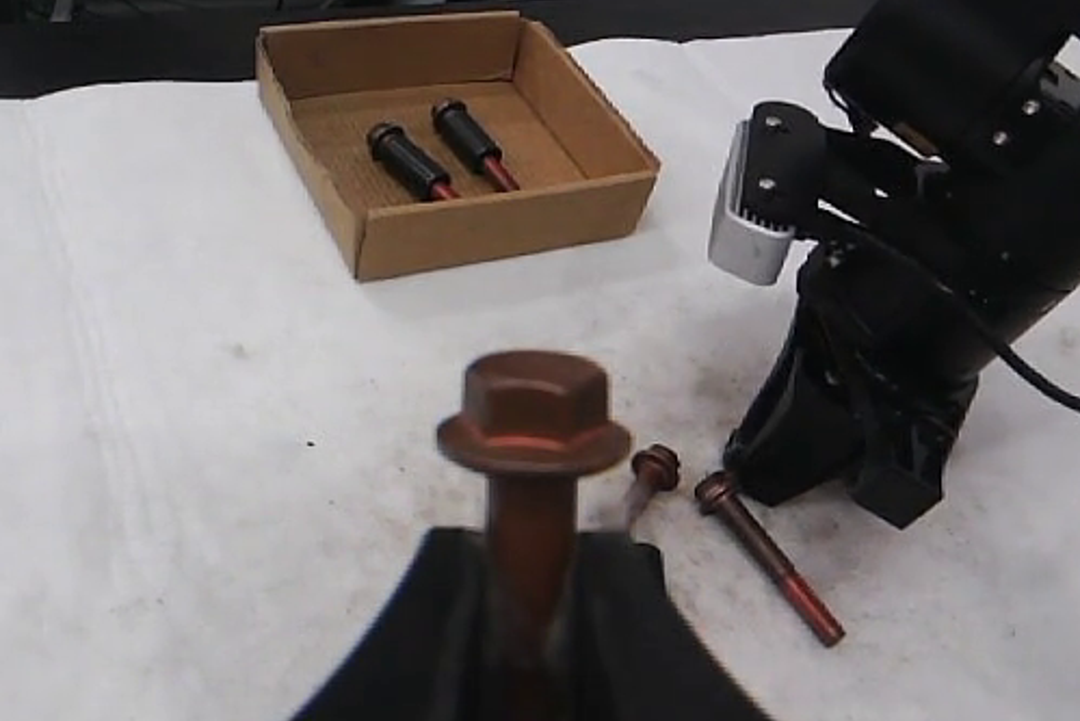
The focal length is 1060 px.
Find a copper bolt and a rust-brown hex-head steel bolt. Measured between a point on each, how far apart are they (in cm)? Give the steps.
Copper bolt: pixel (715, 494), depth ≈ 41.5 cm
Rust-brown hex-head steel bolt: pixel (533, 429), depth ≈ 10.5 cm
Difference in the image plane ≈ 9.9 cm
Depth difference = 41.5 − 10.5 = 31.0 cm
Distance = √(difference in the image plane² + depth difference²) = √(9.9² + 31.0²) = 32.5 cm
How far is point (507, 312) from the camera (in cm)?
48.5
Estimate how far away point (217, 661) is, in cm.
33.9
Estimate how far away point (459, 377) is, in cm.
44.9
